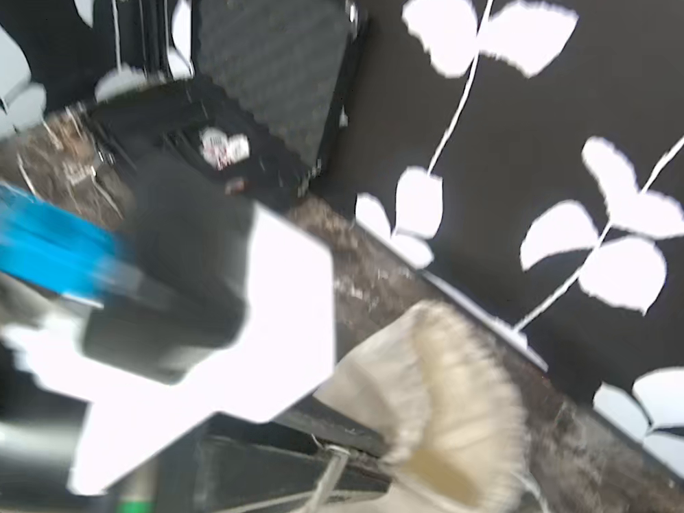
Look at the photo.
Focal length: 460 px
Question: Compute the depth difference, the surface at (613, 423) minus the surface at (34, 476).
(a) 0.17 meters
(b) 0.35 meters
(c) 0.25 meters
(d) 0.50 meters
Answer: d

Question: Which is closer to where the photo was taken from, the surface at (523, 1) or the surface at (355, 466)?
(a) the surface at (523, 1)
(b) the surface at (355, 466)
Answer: b

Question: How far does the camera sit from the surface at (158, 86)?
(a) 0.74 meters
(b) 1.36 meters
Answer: a

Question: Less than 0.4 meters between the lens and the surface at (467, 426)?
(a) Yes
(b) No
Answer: a

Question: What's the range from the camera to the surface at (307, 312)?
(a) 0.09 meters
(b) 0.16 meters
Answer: a

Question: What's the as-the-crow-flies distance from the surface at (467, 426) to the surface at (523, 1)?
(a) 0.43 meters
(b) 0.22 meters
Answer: a

